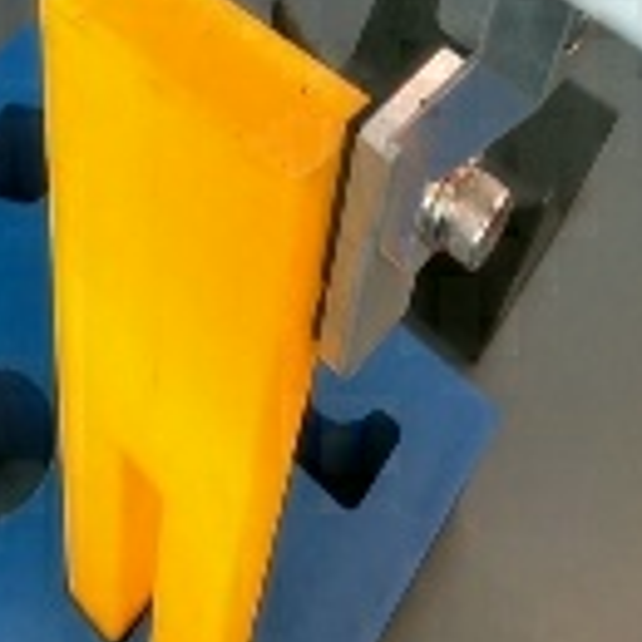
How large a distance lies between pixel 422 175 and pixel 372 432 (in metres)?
0.165

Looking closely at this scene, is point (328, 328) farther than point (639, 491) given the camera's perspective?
No

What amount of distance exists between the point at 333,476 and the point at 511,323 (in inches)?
4.55

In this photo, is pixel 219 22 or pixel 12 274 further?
pixel 12 274

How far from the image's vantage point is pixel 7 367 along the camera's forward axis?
24.8cm

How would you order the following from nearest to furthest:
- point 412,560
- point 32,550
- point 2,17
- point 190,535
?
point 190,535
point 32,550
point 412,560
point 2,17

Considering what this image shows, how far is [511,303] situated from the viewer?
35.7cm

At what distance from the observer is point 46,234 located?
27.5 cm

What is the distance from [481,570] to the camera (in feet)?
0.981

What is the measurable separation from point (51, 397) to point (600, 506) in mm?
212

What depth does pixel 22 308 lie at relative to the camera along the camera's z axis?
25.9cm

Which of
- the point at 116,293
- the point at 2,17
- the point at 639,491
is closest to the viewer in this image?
the point at 116,293

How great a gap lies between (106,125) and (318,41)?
1.034 ft

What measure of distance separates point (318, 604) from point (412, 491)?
43 mm

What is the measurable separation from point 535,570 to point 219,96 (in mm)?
234

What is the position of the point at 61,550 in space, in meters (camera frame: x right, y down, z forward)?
(-0.078, 0.052, 0.223)

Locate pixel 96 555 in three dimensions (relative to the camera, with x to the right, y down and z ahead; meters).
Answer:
(-0.057, 0.045, 0.191)

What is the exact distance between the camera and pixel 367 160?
106 mm

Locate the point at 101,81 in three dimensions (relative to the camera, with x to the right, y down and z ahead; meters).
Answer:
(-0.034, -0.028, 0.116)

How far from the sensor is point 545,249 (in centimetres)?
37.5

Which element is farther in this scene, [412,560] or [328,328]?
[412,560]

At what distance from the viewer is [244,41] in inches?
4.60

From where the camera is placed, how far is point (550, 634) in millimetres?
292
